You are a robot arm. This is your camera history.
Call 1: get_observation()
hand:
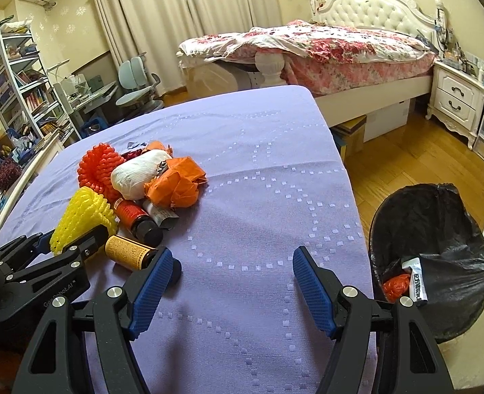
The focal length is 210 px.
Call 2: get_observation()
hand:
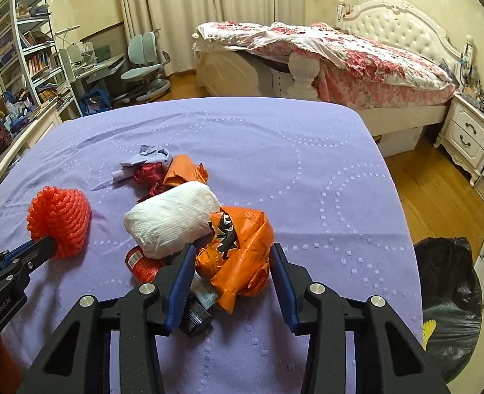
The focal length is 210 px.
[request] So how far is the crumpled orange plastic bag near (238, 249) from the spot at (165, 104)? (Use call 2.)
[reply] 34 cm
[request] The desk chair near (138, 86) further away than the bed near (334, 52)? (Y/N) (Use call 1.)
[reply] Y
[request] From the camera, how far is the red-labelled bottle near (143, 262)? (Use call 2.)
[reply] 12 cm
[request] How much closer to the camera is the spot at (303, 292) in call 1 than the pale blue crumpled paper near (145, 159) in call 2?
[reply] 11 cm
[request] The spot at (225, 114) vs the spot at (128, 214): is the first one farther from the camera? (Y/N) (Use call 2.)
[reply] Y
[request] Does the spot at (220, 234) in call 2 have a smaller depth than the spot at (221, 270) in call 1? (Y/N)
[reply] Y
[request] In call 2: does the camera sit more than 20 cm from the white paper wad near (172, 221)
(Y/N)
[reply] N
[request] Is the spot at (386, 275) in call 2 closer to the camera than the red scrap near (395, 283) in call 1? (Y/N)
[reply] Y
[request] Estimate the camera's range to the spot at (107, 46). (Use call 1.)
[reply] 177 cm
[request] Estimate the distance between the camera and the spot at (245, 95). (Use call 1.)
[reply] 35 cm
